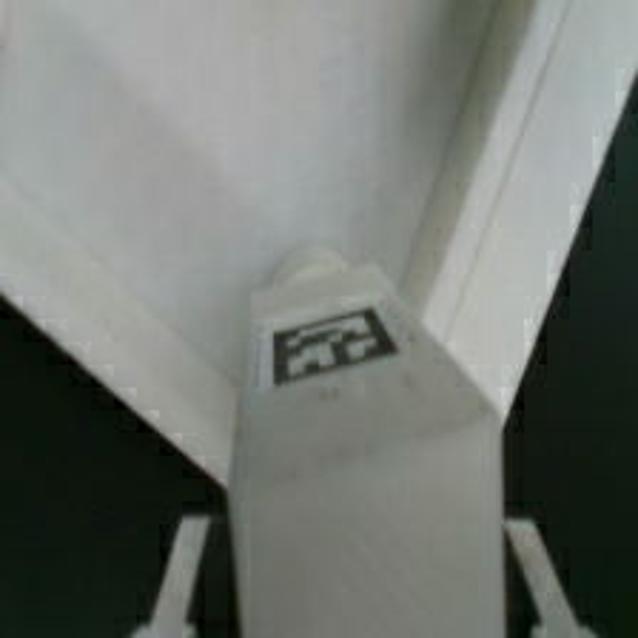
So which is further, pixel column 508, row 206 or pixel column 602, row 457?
Pixel column 602, row 457, I'd say.
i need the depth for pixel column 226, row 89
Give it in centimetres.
Pixel column 226, row 89 sits about 13.0 cm away.
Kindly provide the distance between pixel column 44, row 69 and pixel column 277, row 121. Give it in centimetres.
Looks like 6.5 cm.
